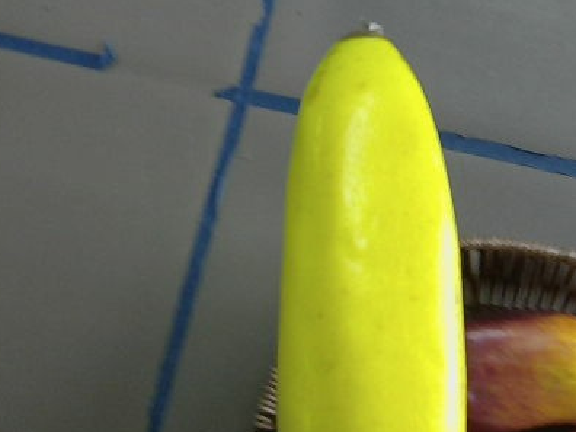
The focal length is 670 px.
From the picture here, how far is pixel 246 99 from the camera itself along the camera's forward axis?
0.426 meters

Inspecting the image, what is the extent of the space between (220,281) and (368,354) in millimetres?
302

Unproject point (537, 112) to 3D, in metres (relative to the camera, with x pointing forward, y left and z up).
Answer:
(0.389, -0.146, 0.060)

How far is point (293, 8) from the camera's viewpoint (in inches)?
16.86

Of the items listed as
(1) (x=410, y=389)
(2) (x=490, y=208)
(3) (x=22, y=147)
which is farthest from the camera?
(3) (x=22, y=147)

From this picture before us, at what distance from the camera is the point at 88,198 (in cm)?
43.9

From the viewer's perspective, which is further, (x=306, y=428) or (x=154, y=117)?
(x=154, y=117)

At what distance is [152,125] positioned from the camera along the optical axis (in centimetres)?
43.7

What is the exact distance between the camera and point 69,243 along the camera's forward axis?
437 millimetres

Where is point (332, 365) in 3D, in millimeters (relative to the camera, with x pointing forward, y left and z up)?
(120, -8, -27)

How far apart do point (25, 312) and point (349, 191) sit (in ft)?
1.205

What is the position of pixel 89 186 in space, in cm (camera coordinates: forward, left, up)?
(44.0, 12.9, 1.9)

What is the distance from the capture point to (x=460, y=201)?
1.284 feet

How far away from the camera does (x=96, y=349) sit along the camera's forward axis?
0.424 metres

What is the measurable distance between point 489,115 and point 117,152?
0.772ft

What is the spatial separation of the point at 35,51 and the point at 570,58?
34.6 centimetres

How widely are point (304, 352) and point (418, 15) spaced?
33.2 cm

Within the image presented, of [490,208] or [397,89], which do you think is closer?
[397,89]

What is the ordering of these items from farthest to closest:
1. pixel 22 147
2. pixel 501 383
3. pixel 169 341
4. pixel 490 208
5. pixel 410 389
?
pixel 22 147
pixel 169 341
pixel 490 208
pixel 501 383
pixel 410 389

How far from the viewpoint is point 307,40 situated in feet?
1.389

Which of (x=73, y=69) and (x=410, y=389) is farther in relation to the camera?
(x=73, y=69)

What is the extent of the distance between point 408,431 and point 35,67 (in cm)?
41.8

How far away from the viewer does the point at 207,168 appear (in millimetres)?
425
